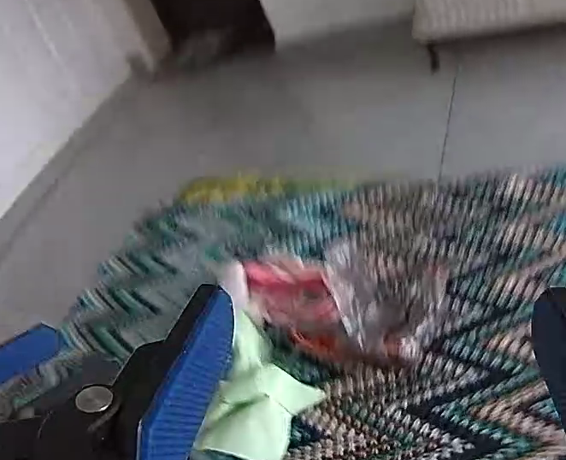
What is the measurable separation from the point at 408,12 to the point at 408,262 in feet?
4.763

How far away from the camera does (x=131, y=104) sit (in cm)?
239.7

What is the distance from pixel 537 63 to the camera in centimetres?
123.0

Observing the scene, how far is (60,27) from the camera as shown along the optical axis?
2.277 m

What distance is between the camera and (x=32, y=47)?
215.3 centimetres

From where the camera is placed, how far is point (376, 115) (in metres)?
1.385

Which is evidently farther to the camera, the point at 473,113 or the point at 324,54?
the point at 324,54

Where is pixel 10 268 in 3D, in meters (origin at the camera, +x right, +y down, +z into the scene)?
(-1.000, 0.168, 1.747)

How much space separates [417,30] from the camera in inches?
52.72

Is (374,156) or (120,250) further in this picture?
(374,156)

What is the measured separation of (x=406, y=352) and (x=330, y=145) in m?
1.124

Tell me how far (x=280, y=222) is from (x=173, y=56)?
2437mm

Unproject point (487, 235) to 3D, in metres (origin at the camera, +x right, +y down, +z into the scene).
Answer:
(0.130, 0.005, 0.320)

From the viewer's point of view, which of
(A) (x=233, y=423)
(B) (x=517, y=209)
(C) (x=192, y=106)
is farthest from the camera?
(C) (x=192, y=106)

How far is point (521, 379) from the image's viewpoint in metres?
0.245

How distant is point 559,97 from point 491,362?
1069mm

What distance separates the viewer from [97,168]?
2.023m

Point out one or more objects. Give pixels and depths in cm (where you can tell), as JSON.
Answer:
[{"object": "clear wrapper", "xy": [379, 296]}, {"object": "green paper", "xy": [259, 407], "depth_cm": 28.0}]
